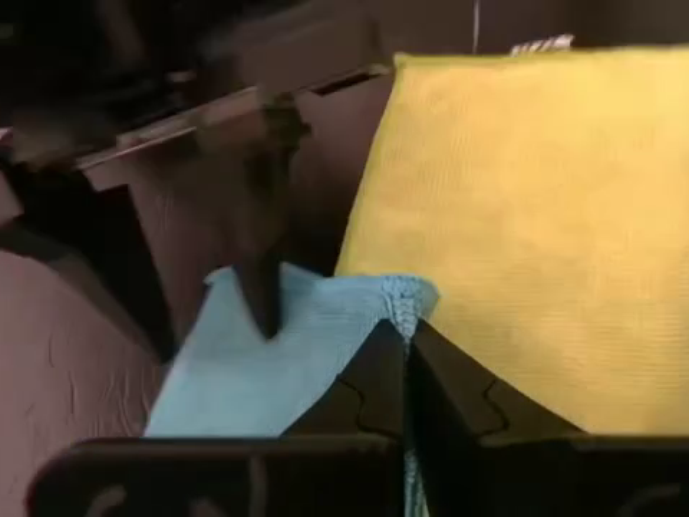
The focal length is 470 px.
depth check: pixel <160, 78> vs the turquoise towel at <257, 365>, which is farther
The turquoise towel at <257, 365>
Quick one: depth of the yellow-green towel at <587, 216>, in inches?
6 inches
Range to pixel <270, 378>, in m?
0.18 meters
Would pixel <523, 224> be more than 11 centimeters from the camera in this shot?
Yes
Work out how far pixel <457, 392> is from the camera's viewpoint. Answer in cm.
7 centimeters
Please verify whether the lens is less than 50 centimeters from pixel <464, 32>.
Yes
